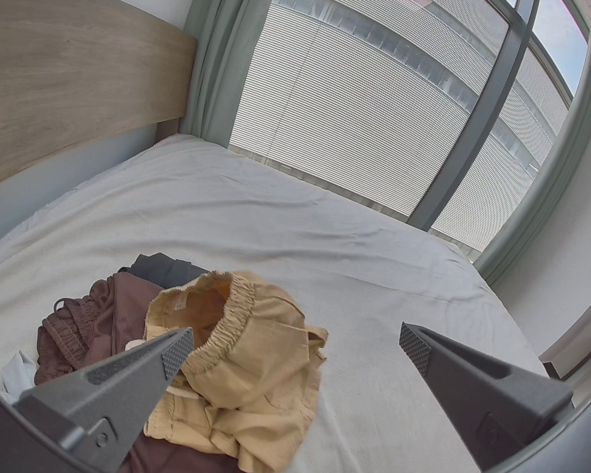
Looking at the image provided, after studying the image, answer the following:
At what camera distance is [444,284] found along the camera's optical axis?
33.15 inches

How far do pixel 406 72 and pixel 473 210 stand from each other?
1.048 m

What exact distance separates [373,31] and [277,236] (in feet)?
3.873

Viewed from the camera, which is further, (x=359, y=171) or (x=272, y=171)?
(x=359, y=171)

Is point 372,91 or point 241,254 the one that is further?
point 372,91

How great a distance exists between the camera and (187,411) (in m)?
0.199

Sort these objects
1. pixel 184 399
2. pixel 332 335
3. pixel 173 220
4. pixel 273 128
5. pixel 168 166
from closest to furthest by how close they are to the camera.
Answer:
1. pixel 184 399
2. pixel 332 335
3. pixel 173 220
4. pixel 168 166
5. pixel 273 128

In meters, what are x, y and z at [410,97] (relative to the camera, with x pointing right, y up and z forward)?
(0.671, 0.785, 1.035)

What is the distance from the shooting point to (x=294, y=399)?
0.932ft

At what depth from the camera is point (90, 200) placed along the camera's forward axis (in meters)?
0.404

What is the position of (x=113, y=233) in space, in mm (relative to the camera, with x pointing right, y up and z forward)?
(-382, -1, 382)

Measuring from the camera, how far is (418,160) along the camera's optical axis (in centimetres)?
125.4

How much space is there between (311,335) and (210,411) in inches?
7.15

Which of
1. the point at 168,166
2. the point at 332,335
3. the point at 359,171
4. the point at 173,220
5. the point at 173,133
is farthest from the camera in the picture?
the point at 359,171

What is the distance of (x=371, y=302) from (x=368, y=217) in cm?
61.4

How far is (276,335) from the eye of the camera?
0.753 feet

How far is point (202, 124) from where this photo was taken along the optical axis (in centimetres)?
98.0

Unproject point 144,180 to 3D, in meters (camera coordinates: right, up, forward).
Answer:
(-0.447, 0.160, 0.557)

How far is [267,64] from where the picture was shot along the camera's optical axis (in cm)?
93.4

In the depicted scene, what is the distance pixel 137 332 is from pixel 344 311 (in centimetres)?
42.4

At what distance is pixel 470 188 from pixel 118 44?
1.901m

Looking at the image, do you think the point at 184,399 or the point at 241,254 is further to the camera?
the point at 241,254

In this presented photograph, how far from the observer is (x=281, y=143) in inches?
46.18
